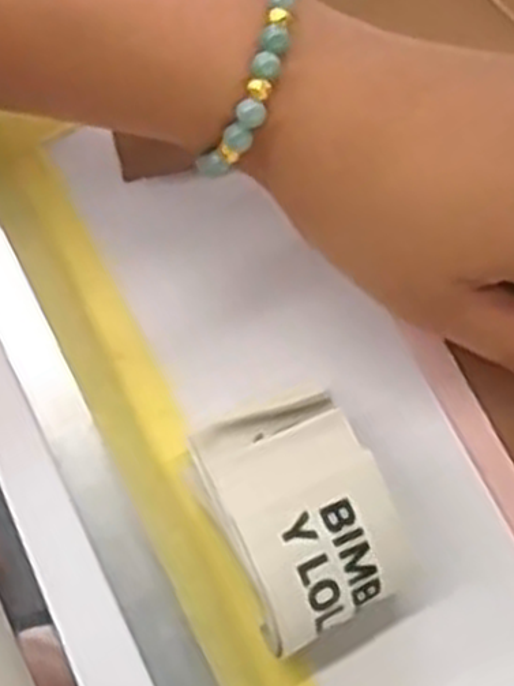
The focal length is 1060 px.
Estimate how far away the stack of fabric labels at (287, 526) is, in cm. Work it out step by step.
Endpoints: (254, 410), (351, 620)
Physical size ≈ 6.4 cm
Apparent size = sqrt((351 - 254)^2 + (620 - 410)^2) = 231 px
Distance from the camera = focal length * physical size / apparent size = 1060 * 6.4 / 231 = 29.4 cm
